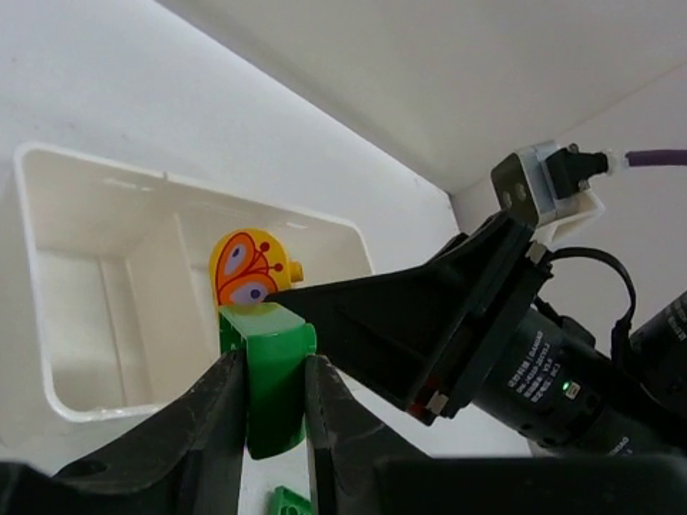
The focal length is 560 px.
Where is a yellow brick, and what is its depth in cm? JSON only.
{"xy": [244, 267], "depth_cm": 26.3}
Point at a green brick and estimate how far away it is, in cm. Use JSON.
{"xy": [264, 384], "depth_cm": 13.9}
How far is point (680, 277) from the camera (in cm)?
74.8
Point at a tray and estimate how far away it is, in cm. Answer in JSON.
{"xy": [26, 254], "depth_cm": 25.0}
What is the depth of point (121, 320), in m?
0.376
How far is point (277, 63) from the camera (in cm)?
69.2
